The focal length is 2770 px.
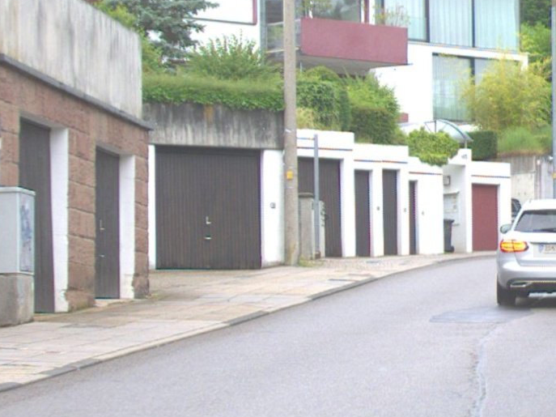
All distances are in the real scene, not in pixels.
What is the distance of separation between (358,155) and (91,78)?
92.3ft

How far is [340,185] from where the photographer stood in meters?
59.5

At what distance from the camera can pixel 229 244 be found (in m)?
53.4

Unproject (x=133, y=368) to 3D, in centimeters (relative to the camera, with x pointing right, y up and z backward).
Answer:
(-129, -142, -2483)

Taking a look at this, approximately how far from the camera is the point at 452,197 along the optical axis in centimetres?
7512

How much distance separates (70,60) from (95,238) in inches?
94.1

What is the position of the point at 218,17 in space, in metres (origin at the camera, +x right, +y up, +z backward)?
(-1.66, 5.28, -77.49)

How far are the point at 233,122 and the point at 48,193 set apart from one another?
21.4 m

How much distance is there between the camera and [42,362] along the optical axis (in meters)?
25.1

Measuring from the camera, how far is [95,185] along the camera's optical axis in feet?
118

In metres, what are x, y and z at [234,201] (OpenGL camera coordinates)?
(-0.84, 0.14, -53.36)

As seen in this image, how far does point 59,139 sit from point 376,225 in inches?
1165

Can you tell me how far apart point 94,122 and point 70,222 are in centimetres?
131

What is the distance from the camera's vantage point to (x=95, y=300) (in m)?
35.8

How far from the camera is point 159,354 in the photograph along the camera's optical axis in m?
27.2

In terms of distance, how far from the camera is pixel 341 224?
59378 mm

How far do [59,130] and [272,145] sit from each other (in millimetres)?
19133

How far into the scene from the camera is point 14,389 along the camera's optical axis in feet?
72.9
